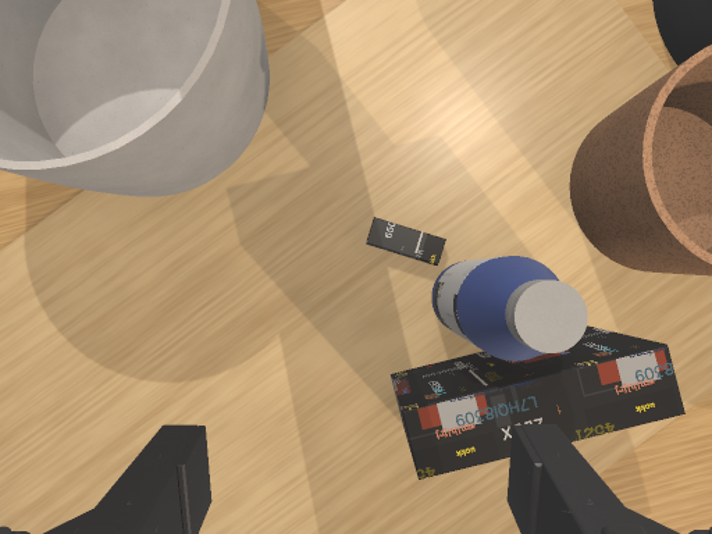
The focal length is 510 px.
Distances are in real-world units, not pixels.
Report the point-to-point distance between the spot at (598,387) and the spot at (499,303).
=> 9 cm
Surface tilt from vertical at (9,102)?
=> 5°
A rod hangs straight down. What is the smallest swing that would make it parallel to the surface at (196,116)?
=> 1°
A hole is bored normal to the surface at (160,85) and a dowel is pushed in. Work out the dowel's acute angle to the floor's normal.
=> 0°
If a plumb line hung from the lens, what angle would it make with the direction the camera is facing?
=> 1°
